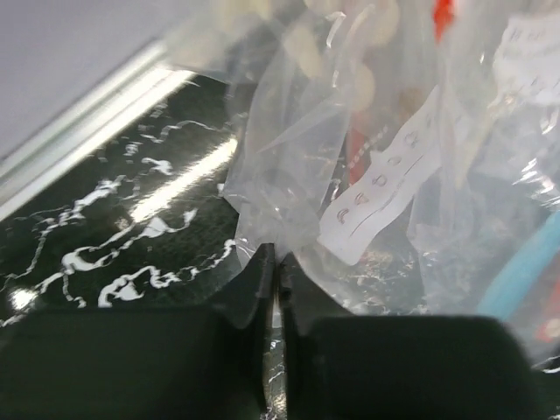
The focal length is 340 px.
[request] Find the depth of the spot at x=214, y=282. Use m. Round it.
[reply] The depth is 0.27 meters.
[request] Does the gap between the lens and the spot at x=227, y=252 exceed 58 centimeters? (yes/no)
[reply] no
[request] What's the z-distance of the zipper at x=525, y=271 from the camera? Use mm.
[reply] Roughly 250 millimeters.
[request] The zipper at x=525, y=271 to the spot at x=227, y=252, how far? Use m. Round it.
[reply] About 0.22 meters, straight-line.
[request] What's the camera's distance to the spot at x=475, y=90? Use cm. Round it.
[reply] That's 22 centimeters.
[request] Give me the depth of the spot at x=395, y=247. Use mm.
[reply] 254 millimeters, roughly.
